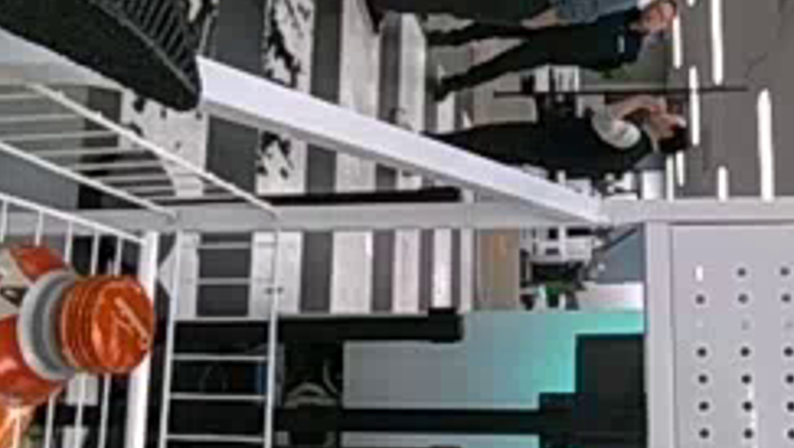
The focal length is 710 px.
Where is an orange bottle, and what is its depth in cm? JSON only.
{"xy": [4, 325], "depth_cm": 25.5}
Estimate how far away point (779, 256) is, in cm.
42.5
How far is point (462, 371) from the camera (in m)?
2.166
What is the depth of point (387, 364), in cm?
220.6
